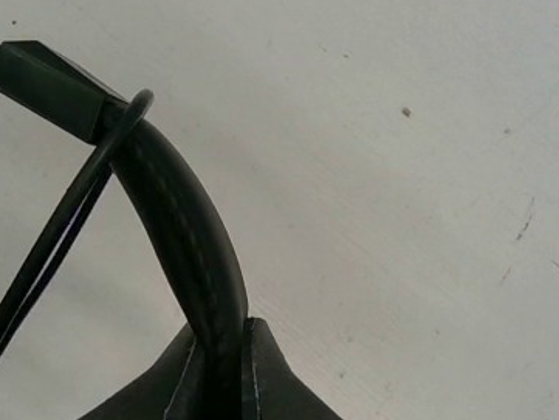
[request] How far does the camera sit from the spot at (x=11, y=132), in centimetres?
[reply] Its depth is about 37.3 cm.
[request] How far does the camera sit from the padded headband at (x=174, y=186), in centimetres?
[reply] Its depth is about 12.0 cm.
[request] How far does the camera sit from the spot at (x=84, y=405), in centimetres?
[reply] Its depth is about 34.1 cm.
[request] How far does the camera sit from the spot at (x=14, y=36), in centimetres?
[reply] Its depth is about 38.8 cm.
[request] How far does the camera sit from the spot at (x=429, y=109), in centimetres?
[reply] Its depth is about 42.6 cm.
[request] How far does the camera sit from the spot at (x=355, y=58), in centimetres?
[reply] Its depth is about 42.5 cm.
